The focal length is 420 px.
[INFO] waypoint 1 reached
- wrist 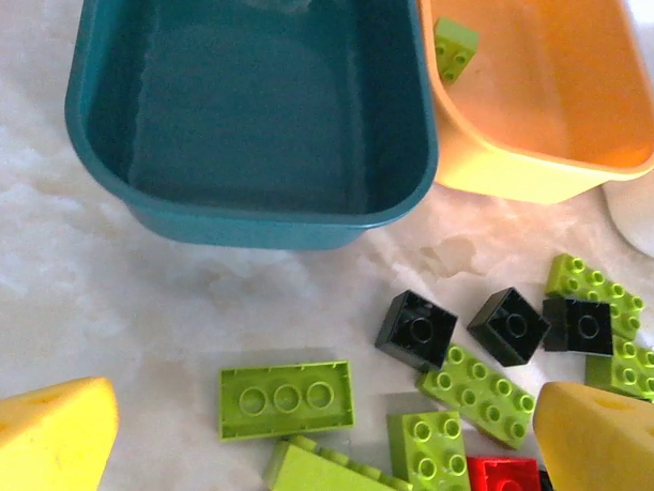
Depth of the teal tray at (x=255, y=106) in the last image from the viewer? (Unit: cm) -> I'd say 26.3 cm.
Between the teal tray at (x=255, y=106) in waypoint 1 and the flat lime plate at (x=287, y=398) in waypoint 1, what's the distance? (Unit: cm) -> That's roughly 17.4 cm.
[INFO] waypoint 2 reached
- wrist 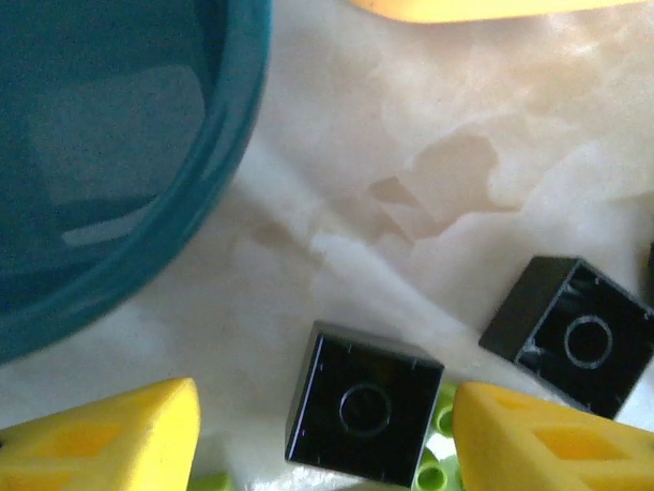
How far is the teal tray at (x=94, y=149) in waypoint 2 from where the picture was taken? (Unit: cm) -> Somewhere near 11.3 cm.
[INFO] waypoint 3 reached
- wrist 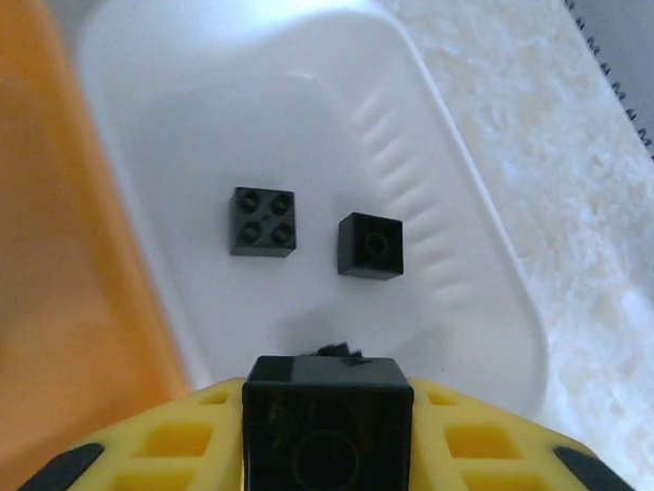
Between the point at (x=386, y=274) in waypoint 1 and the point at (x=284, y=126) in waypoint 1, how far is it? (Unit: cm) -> Looks like 11.2 cm.
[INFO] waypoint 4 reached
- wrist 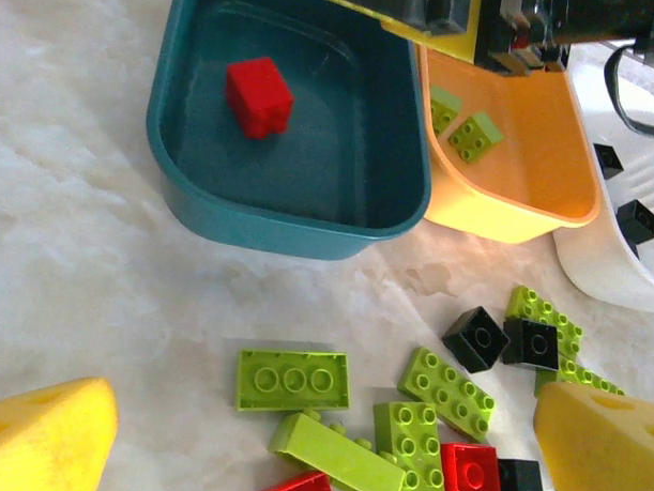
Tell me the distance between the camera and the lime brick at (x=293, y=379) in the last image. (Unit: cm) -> Its depth is about 23.4 cm.
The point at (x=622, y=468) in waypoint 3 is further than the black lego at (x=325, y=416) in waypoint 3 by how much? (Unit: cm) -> Just about 21.8 cm.
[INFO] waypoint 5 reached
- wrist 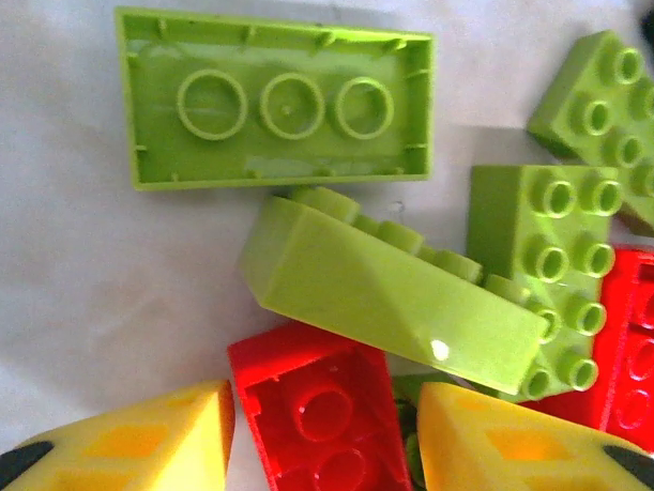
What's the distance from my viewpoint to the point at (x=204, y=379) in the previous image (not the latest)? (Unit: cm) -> The point at (x=204, y=379) in the previous image (not the latest) sits about 22.5 cm away.
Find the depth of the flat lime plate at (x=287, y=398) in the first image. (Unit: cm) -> 20.0 cm from the camera.
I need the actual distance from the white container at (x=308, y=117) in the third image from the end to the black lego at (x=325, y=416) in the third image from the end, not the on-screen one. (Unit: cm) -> Somewhere around 22.0 cm.
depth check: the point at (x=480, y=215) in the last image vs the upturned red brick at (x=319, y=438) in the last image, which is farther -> The point at (x=480, y=215) in the last image.
